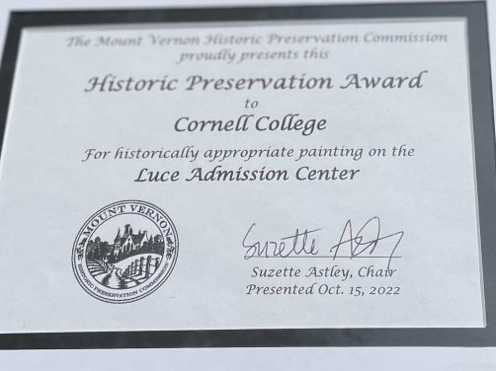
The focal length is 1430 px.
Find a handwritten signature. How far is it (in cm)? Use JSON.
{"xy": [341, 250], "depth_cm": 49.0}
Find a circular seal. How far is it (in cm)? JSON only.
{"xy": [124, 251], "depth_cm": 49.2}
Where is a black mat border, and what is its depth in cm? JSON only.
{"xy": [254, 336], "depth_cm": 47.2}
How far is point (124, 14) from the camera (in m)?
0.55
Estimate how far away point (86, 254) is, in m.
0.49
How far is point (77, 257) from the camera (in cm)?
49.4
